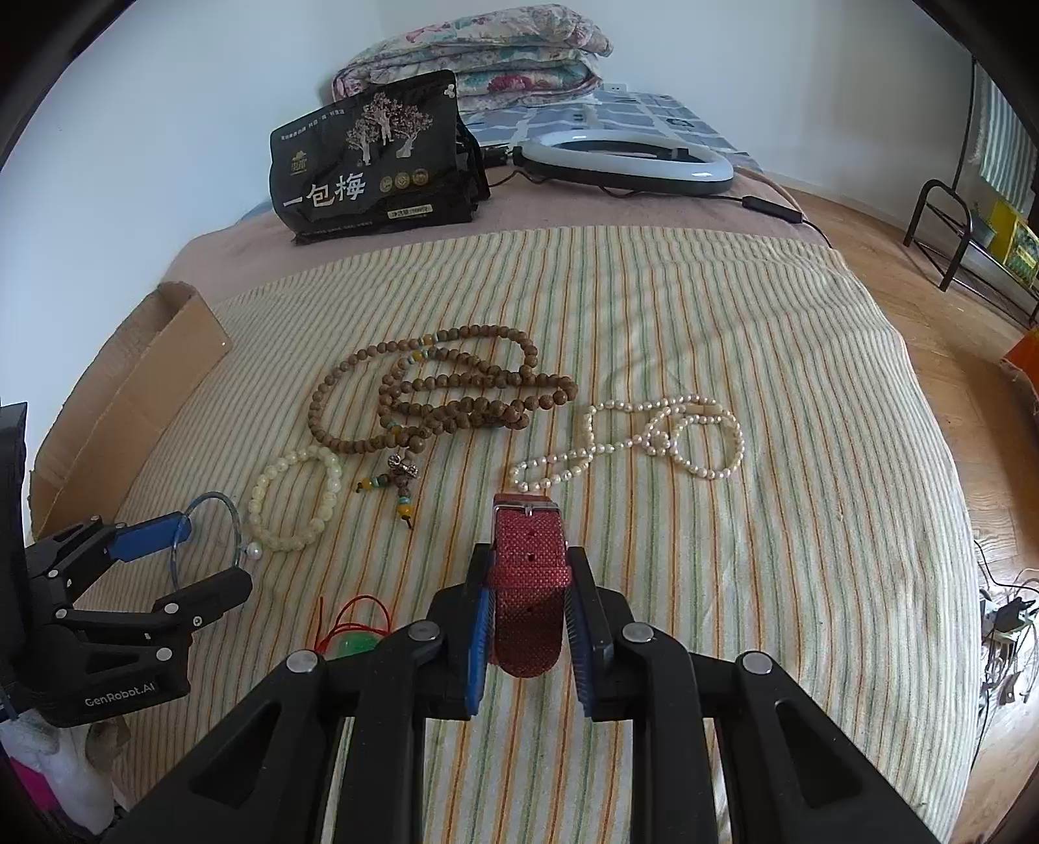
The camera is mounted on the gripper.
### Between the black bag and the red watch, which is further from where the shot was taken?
the black bag

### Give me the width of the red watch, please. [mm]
20 millimeters

